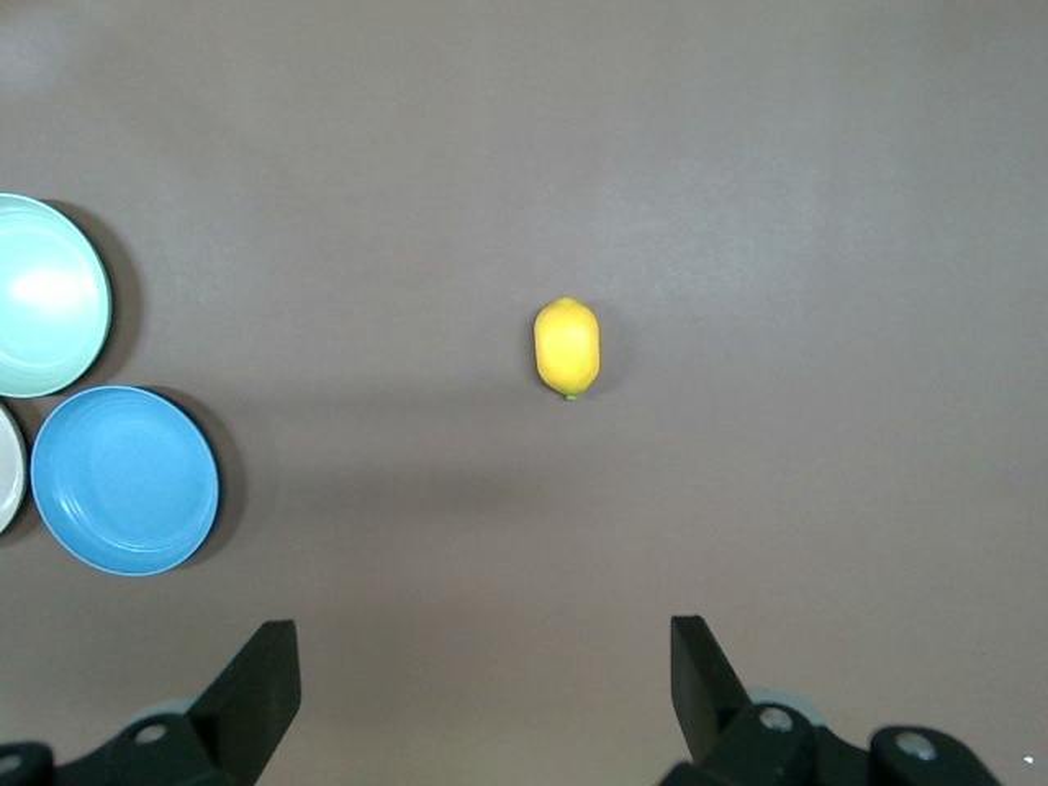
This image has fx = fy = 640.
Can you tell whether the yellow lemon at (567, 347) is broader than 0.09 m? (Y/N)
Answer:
N.
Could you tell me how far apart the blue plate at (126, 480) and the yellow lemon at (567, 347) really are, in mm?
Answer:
Around 476 mm.
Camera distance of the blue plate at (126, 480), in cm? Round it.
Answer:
Around 65 cm.
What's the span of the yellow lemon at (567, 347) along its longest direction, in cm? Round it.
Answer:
Around 9 cm.
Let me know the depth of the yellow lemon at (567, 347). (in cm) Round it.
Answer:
Around 55 cm.
